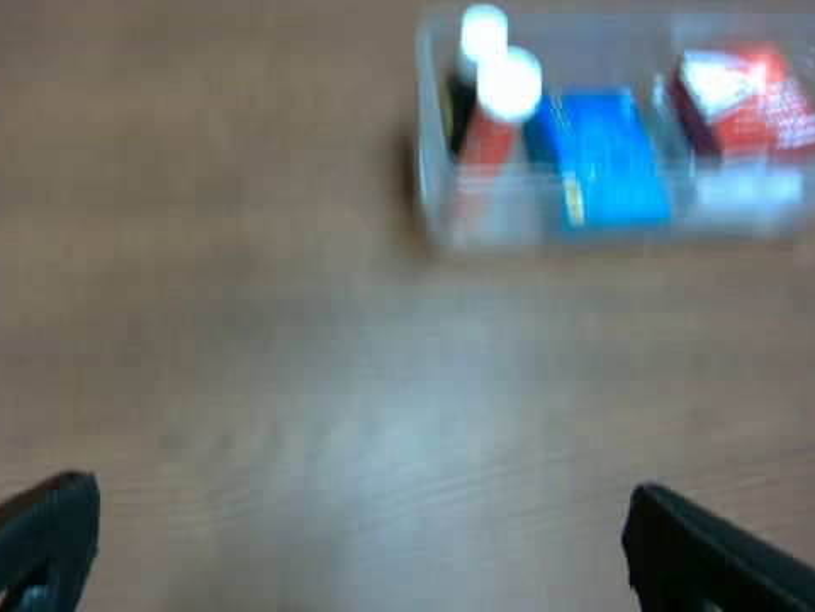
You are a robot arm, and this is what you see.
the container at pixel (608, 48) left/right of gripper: right
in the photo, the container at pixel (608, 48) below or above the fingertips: above
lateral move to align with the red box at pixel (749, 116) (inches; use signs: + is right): +10.6
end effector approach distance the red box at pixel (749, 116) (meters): 0.329
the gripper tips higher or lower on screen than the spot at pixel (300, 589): higher
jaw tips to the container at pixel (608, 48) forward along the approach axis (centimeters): 36.6
